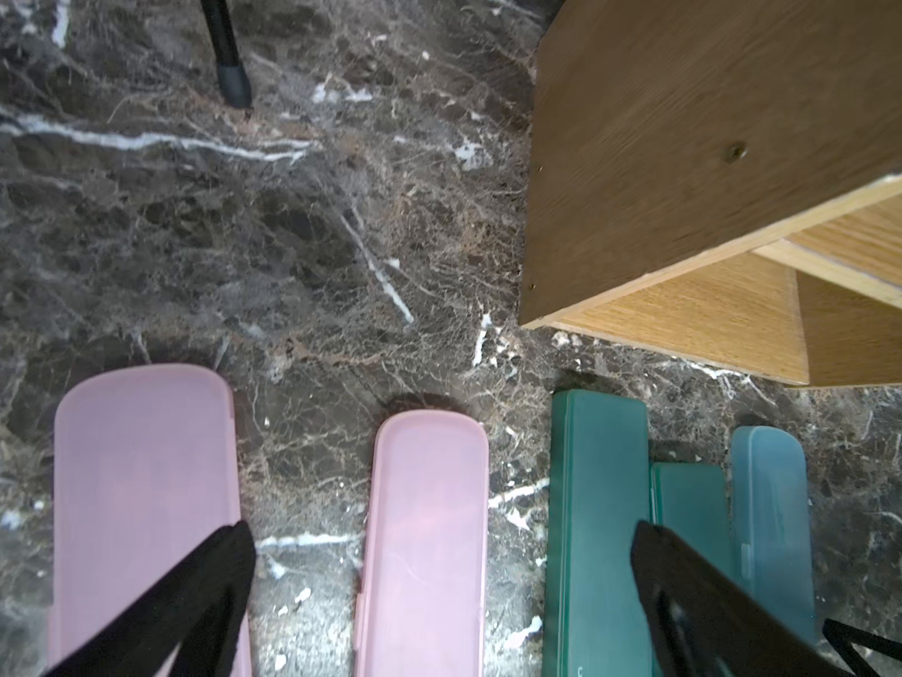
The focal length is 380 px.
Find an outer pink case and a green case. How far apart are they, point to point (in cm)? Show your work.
Outer pink case: pixel (419, 616), depth ≈ 21.6 cm
Green case: pixel (600, 466), depth ≈ 26.5 cm
Gap in the image plane ≈ 13.8 cm
Depth gap = 26.5 − 21.6 = 4.9 cm
Total distance = √(gap in the image plane² + depth gap²) = √(13.8² + 4.9²) = 14.6 cm
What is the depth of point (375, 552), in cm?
21.6
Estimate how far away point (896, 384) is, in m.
0.315
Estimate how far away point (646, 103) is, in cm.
20.5
